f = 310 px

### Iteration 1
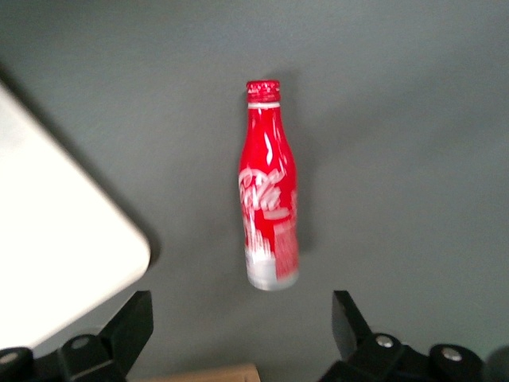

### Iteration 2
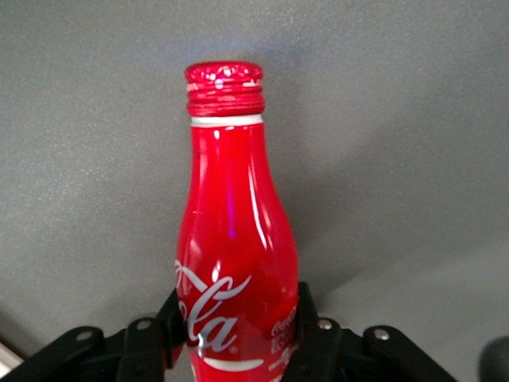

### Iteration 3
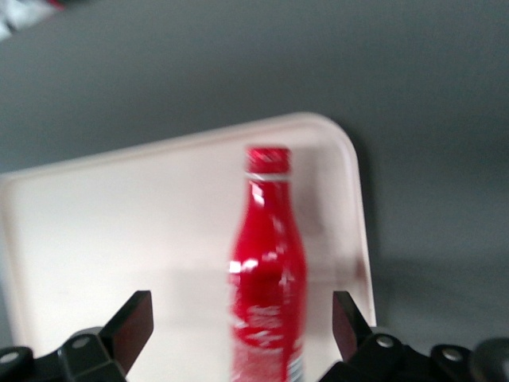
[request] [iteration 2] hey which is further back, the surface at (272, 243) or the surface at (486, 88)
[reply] surface at (486, 88)
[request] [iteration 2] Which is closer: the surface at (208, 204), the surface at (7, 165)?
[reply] surface at (208, 204)
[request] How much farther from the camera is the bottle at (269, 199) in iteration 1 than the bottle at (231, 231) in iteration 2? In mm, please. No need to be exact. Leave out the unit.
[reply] 153
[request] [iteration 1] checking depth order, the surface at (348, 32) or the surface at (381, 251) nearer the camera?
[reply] surface at (348, 32)
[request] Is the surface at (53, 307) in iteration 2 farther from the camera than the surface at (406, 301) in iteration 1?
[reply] No.
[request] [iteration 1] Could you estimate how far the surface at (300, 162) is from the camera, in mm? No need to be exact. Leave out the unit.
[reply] 302
